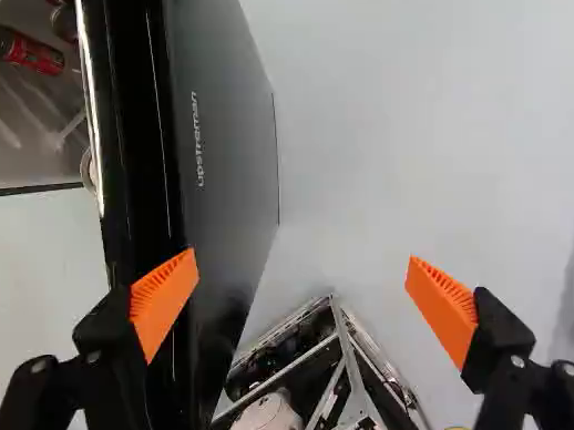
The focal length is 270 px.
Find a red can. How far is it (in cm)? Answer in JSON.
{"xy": [9, 45], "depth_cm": 39.8}
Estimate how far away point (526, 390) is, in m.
0.095
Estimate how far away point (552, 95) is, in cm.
93.1
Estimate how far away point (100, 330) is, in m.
0.107
